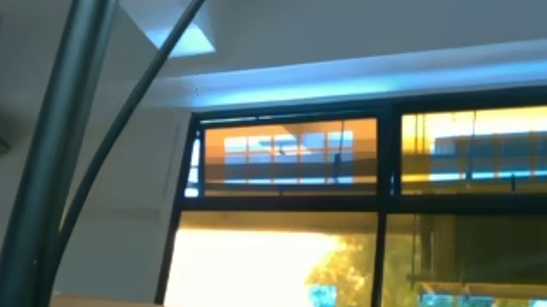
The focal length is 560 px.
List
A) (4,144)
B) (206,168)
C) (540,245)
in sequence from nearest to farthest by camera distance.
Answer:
(540,245) → (206,168) → (4,144)

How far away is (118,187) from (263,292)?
1051 millimetres

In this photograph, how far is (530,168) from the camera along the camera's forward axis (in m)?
2.60

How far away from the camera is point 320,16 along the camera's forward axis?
280.7cm

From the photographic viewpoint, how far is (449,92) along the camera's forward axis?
2.81 meters

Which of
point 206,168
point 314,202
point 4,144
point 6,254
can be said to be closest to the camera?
point 6,254

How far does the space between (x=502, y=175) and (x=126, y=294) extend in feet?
6.36

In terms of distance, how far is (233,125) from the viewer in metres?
3.23

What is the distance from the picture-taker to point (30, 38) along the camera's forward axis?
3.56m

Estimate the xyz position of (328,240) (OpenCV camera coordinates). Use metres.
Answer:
(0.270, 0.435, 2.772)

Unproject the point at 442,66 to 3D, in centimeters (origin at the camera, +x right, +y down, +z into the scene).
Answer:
(76.1, -38.9, 262.0)

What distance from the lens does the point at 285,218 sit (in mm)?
2900

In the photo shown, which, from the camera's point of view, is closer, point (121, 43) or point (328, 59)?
point (328, 59)

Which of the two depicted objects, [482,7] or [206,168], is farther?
[206,168]

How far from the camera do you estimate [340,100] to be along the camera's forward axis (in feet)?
9.78

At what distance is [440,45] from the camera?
99.37 inches

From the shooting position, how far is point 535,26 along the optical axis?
2.41 m

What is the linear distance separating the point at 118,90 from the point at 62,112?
3.14 m

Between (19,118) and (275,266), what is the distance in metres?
2.00

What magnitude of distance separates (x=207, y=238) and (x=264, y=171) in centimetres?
47.6

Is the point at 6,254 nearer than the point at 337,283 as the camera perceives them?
Yes

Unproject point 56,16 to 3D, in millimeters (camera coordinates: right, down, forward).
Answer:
(-1353, -848, 3479)

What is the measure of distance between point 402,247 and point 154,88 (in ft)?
5.17
